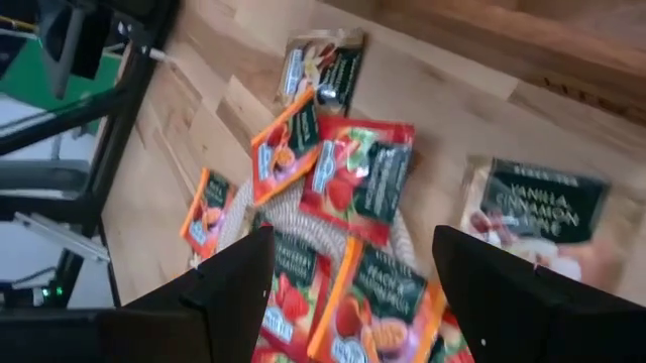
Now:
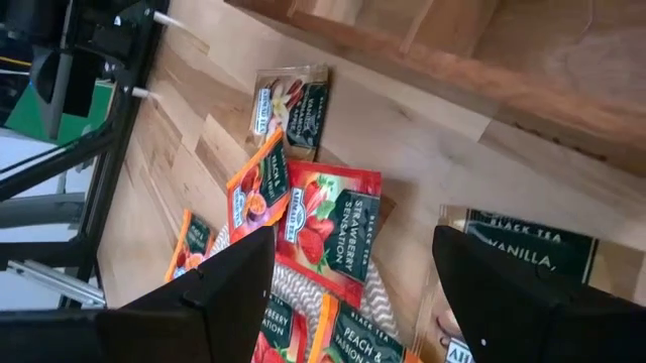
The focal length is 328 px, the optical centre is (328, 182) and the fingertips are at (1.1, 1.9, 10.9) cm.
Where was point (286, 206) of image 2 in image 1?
[315, 158]
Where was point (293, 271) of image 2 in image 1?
[317, 219]
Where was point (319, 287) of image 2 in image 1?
[344, 233]
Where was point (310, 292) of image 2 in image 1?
[334, 238]
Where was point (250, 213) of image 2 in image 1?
[277, 165]
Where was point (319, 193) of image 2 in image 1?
[350, 145]
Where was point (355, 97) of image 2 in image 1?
[389, 60]
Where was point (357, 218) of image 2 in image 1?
[388, 167]
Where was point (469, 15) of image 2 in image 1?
out of view
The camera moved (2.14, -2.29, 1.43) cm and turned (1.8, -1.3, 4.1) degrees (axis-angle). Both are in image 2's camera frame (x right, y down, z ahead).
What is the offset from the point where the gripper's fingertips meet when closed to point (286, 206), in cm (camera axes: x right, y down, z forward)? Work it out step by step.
Same point in image 1: (315, 158)
Lens distortion: small
Without the rotation = (315, 158) rotated by (-1.8, 1.3, -4.1) degrees = (321, 169)
Parallax in y = 169 − 206 = -37 px
Pixels from centre = 169 − 182 = -13 px
Depth = (focal length × move down − pixels from centre × move ahead) / parallax = (328 × (-2.29) − (-13) × 1.43) / (-37) = (-751.12 − (-18.59)) / (-37) = -732.53 / (-37) = 19.8 cm
Right of the camera = (x − centre x) × depth / focal length = (286 − 328) × 19.8 / 328 = -2.5 cm
Down from the camera = (y − centre y) × depth / focal length = (206 − 182) × 19.8 / 328 = 1.4 cm
From the fingertips = (right, down, depth) − fingertips = (-2.5, 1.4, 19.8) − (1.1, 1.9, 10.9) = (-3.6, -0.5, 8.9) cm
Between the fingers? no
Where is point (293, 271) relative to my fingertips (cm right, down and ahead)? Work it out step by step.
Same point in image 1: (317, 219)
Lens distortion: small
Without the rotation = (317, 219) rotated by (-1.8, 1.3, -4.1) degrees = (327, 230)
Parallax in y = 230 − 271 = -41 px
Pixels from centre = 230 − 182 = 48 px
Depth = (focal length × move down − pixels from centre × move ahead) / parallax = (328 × (-2.29) − 48 × 1.43) / (-41) = (-751.12 − 68.64) / (-41) = -819.76 / (-41) = 20.0 cm
Right of the camera = (x − centre x) × depth / focal length = (293 − 328) × 20.0 / 328 = -2.1 cm
Down from the camera = (y − centre y) × depth / focal length = (271 − 182) × 20.0 / 328 = 5.4 cm
From the fingertips = (right, down, depth) − fingertips = (-2.1, 5.4, 20.0) − (1.1, 1.9, 10.9) = (-3.2, 3.5, 9.1) cm
Between the fingers? no
